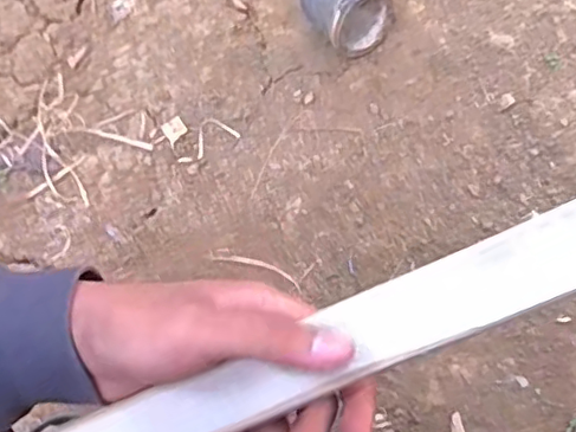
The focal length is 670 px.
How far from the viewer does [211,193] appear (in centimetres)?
83.6

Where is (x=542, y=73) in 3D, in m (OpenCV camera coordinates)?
(0.326, -0.181, 0.862)

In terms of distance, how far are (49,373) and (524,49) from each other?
771mm

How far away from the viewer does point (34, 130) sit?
2.971 ft

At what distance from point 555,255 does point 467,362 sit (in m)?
0.508

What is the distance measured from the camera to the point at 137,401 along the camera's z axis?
0.307m

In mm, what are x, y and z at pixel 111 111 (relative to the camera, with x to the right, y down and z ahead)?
(-230, -135, 900)

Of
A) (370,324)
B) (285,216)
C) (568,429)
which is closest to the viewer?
(370,324)

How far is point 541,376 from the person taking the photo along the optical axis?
71.2 cm

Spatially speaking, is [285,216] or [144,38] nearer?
[285,216]

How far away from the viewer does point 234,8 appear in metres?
0.957

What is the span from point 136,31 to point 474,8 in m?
0.465

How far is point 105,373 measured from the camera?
0.287 m

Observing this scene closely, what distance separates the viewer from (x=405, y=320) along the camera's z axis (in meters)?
0.266

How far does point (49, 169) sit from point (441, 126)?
0.499m

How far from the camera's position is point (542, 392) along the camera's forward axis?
70.5 cm

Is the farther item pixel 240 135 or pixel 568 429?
pixel 240 135

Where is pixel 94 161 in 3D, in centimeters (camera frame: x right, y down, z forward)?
(-24.5, -6.8, 87.1)

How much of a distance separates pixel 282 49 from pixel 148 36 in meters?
0.187

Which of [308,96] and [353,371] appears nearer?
[353,371]

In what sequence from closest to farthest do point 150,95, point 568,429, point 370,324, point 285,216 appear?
point 370,324, point 568,429, point 285,216, point 150,95

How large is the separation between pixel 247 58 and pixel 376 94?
7.12 inches

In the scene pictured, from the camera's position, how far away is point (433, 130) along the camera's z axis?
84.0 cm
